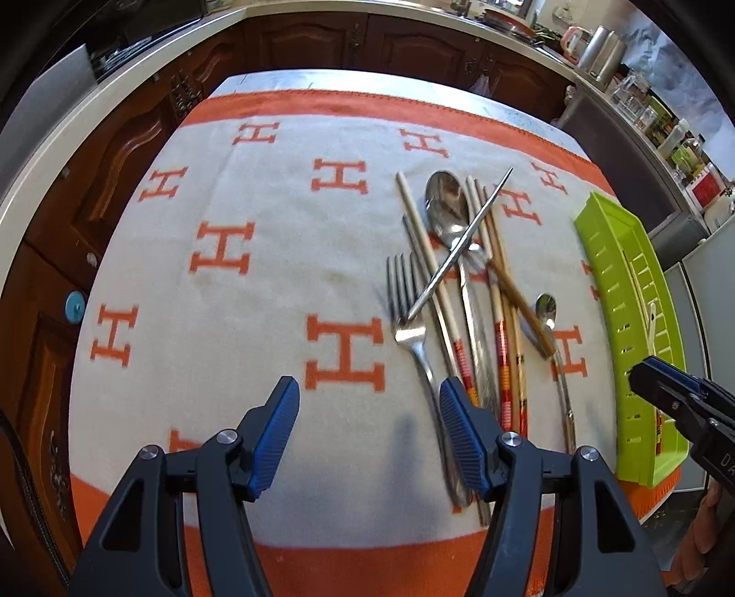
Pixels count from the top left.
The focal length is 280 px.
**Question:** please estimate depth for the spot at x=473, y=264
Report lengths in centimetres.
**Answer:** About 20.1 cm.

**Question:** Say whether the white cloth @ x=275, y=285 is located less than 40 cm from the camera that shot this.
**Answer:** Yes.

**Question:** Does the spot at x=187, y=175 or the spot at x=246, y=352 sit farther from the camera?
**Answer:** The spot at x=187, y=175.

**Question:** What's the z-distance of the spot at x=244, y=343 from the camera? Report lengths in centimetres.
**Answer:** About 15.8 cm.

